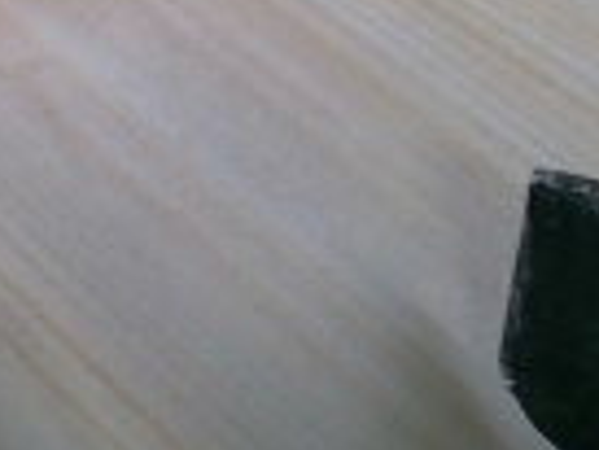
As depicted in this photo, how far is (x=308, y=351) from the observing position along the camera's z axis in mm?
121

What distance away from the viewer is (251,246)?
12.4cm

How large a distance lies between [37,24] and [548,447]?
84 mm

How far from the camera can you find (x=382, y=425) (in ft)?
0.39

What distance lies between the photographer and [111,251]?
0.395ft

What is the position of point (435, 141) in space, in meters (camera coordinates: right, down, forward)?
(0.017, -0.011, 0.135)

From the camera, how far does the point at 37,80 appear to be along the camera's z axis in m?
0.13

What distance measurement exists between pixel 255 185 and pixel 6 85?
3.7 cm

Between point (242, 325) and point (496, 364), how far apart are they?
3.1cm

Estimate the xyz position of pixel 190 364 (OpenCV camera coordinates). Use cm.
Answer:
(-1.4, 1.7, 11.7)

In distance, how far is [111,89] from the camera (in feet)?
0.42

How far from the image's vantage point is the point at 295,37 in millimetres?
137

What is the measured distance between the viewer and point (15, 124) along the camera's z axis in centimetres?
12.4

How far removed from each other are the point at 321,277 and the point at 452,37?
0.137 feet

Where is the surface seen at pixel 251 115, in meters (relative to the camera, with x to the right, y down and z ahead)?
(-0.007, -0.015, 0.131)

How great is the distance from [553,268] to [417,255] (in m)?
0.04

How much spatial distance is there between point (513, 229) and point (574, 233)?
0.143 ft

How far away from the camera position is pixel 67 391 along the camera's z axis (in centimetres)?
11.3
